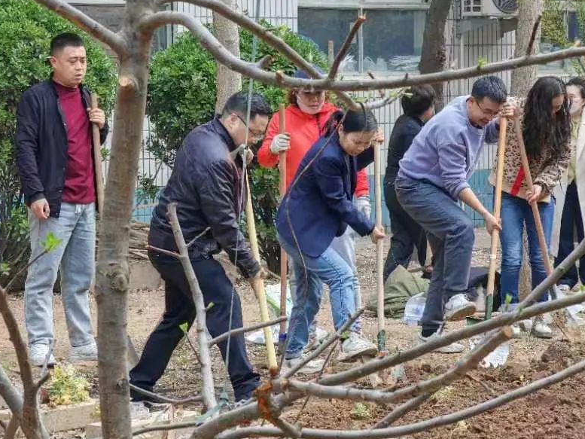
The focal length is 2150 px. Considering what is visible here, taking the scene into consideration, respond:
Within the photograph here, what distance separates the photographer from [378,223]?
13.4 metres

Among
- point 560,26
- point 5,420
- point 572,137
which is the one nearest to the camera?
point 5,420

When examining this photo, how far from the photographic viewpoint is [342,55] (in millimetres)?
3113

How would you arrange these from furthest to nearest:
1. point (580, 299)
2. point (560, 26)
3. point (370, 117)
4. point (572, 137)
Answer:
point (560, 26), point (572, 137), point (370, 117), point (580, 299)

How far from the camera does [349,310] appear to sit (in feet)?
43.0

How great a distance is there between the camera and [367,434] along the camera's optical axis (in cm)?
341

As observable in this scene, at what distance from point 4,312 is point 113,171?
31cm

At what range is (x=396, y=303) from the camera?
1711 centimetres

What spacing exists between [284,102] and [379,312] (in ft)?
18.2

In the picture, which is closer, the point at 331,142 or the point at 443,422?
the point at 443,422

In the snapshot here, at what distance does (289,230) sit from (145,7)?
29.8 ft

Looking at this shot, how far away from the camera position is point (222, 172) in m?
10.5

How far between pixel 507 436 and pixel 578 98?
828 cm

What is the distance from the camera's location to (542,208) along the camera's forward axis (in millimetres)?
15649

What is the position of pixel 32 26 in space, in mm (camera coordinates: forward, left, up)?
(17281, 2087, 1549)

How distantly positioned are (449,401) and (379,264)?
215 cm

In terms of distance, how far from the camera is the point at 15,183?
17327mm

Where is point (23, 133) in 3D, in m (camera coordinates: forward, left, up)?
(12.60, 1.58, 0.50)

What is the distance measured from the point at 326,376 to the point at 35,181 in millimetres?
9016

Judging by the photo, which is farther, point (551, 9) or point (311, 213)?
point (551, 9)

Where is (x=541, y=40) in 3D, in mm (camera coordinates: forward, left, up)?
(28597, -3314, 2383)

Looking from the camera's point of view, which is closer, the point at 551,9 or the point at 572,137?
the point at 572,137

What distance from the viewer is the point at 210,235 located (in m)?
11.0
